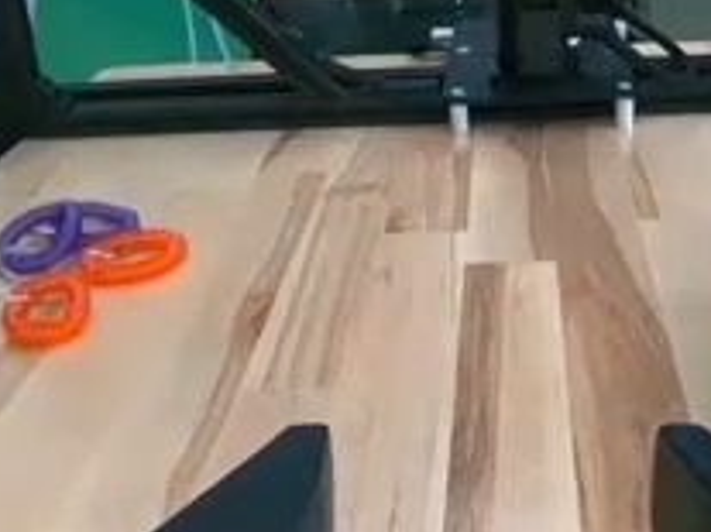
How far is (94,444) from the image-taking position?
430 mm

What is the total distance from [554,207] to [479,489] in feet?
0.817

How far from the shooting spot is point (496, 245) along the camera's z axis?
0.563m

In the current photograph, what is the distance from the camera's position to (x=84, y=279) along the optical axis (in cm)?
56.0

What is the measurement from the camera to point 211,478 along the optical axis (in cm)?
40.1

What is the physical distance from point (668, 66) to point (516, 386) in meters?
0.388

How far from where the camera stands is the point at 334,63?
0.779 meters

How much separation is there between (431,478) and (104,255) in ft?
0.829

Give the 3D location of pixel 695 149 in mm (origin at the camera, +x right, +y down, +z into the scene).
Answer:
(204, -70, 662)

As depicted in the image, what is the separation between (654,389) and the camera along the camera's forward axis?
0.430 m

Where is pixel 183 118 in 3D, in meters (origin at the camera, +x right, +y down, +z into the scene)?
(-0.117, -0.101, 0.772)

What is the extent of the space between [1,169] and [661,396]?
18.96 inches

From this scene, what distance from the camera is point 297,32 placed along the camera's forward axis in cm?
77.1

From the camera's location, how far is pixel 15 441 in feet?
1.435

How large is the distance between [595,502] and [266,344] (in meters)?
0.174

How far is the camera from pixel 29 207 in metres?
0.665

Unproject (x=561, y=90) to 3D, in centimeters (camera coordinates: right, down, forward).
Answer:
(13.4, -11.4, 72.4)
